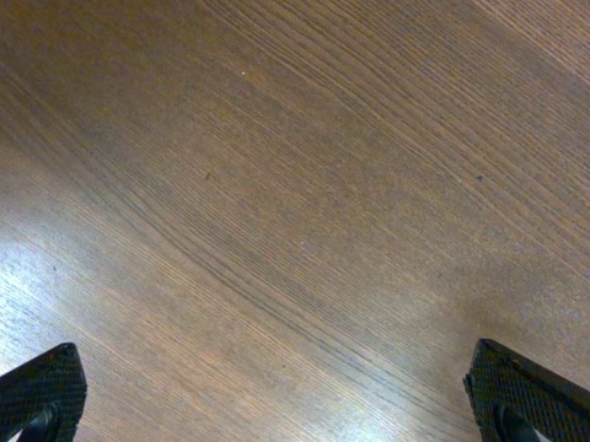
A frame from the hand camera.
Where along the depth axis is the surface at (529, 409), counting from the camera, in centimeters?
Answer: around 7.5cm
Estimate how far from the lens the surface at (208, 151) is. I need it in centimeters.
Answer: around 29.9cm
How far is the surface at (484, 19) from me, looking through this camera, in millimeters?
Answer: around 276mm
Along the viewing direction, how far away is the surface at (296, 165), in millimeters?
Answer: around 297mm
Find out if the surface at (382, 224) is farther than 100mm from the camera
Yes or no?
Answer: yes
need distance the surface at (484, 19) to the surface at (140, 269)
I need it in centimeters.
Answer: around 31.3cm
